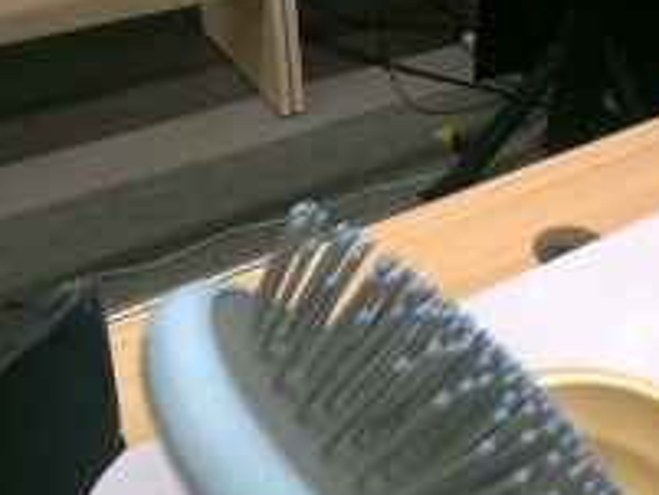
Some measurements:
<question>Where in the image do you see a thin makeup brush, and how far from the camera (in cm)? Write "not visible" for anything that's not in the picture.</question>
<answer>not visible</answer>
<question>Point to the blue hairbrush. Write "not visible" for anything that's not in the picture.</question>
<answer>(365, 457)</answer>
